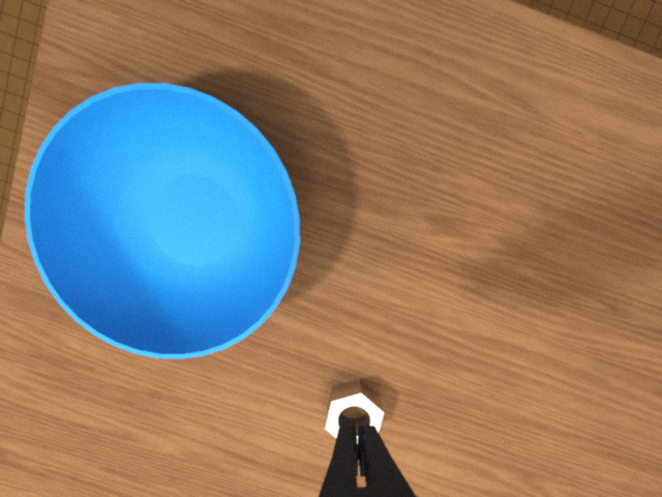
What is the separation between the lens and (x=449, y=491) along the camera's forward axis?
305 mm

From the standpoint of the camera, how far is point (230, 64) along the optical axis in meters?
0.252

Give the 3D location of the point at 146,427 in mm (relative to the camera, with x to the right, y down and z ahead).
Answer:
(-148, 143, 301)

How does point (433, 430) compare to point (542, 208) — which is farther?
point (433, 430)

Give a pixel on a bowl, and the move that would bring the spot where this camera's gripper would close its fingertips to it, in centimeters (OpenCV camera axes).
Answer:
[161,221], offset (-13.1, -10.1, 10.5)

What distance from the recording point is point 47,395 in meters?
0.298

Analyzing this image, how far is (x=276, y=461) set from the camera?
304 millimetres

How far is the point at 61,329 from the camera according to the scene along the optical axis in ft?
0.944

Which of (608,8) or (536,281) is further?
(608,8)

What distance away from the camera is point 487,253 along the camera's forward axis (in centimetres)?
27.0

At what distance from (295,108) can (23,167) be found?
0.649ft

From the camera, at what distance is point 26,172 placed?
0.267 meters

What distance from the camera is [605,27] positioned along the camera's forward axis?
102.9 cm

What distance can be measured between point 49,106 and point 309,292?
0.222 m

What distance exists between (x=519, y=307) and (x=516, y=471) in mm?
138

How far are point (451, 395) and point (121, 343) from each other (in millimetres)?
236

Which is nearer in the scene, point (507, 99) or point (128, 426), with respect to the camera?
point (507, 99)

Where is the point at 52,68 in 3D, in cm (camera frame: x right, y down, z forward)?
(-18.9, -12.1, 25.4)

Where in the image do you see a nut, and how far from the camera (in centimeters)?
(353,397), 27.0 centimeters
